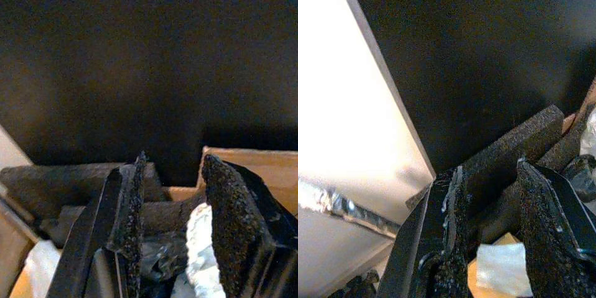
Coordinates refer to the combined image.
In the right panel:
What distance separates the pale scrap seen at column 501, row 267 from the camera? 14.7 inches.
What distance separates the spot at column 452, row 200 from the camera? 3.0 inches.
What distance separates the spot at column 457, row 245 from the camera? 2.7 inches.
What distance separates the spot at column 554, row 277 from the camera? 2.6 inches.
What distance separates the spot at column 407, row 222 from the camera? 2.9 inches.
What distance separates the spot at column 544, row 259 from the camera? 2.8 inches.
